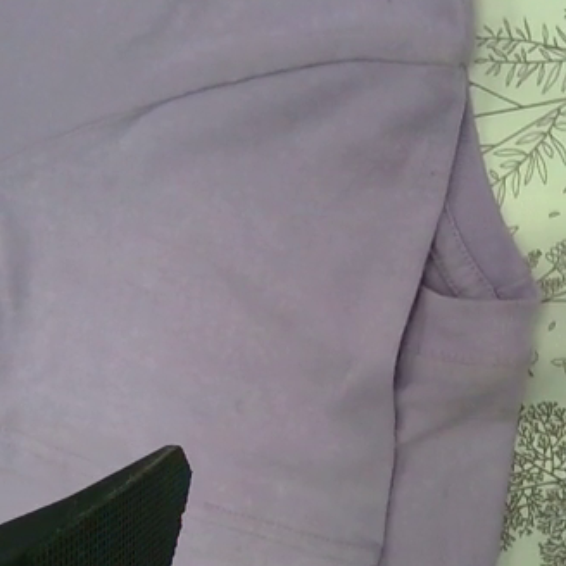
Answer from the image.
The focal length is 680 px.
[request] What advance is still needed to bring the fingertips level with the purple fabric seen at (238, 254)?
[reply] About 10.4 cm, forward only.
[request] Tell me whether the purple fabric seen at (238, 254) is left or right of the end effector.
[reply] It's left for the purple fabric seen at (238, 254).
